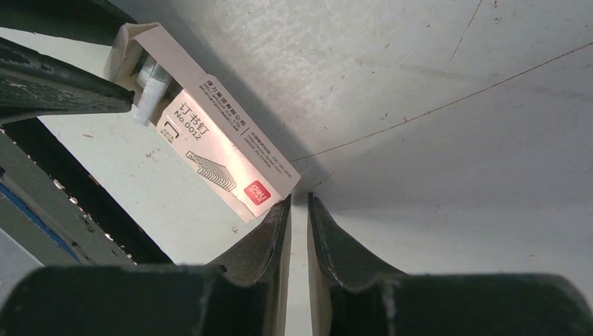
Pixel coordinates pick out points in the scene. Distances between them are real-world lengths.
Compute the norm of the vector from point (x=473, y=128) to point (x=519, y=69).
About 2.1cm, straight-line.
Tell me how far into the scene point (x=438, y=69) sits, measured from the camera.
10.1cm, roughly.
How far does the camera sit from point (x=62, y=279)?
Approximately 3.4cm.
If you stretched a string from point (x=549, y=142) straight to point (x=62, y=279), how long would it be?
I'd say 12.4cm.
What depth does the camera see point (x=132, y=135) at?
Point (x=132, y=135) sits about 16.7cm away.
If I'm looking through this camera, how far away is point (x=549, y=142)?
The camera is 10.2cm from point (x=549, y=142).
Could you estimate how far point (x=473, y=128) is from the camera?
The camera is 10.7cm from point (x=473, y=128).
